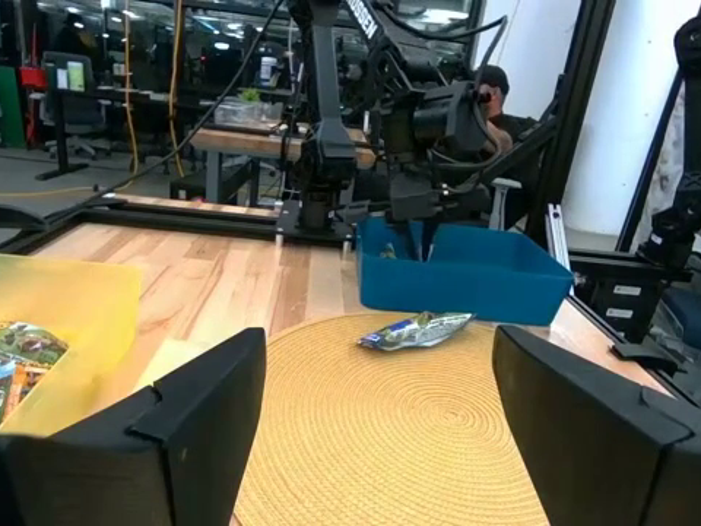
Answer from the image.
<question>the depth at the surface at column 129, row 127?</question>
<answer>In this image, the depth of the surface at column 129, row 127 is roughly 387.0 centimeters.</answer>
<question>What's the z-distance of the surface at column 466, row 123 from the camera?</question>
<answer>The range from the camera to the surface at column 466, row 123 is 51.4 centimeters.</answer>
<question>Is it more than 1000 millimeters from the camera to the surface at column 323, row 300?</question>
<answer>No</answer>
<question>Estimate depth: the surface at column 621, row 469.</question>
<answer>From where the picture was taken, the surface at column 621, row 469 is about 6.6 centimeters away.</answer>
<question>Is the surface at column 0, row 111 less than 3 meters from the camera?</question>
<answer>No</answer>
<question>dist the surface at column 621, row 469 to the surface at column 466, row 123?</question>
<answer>The real-world distance between the surface at column 621, row 469 and the surface at column 466, row 123 is approximately 49.0 centimeters.</answer>
